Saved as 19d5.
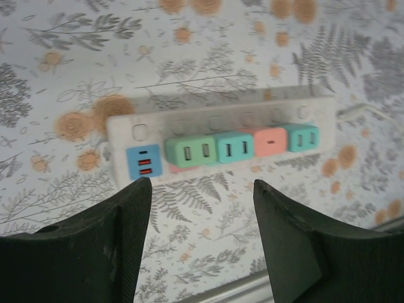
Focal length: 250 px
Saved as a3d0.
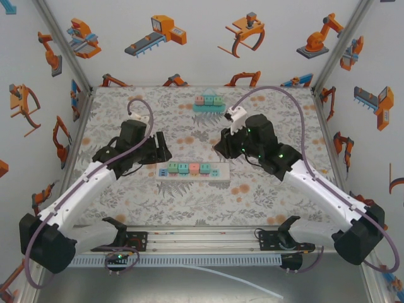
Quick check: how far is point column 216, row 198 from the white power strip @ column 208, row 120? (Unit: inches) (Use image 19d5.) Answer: roughly 4.4 inches
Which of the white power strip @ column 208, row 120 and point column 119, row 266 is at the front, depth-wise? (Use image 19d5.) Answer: point column 119, row 266
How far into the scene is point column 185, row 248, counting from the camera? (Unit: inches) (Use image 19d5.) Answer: roughly 12.7 inches
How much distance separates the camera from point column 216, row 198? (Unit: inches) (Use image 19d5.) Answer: roughly 13.0 inches
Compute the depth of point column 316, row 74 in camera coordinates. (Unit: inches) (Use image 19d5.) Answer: roughly 14.1 inches
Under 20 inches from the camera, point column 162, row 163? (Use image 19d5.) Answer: yes
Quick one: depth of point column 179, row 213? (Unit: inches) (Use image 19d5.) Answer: roughly 12.3 inches
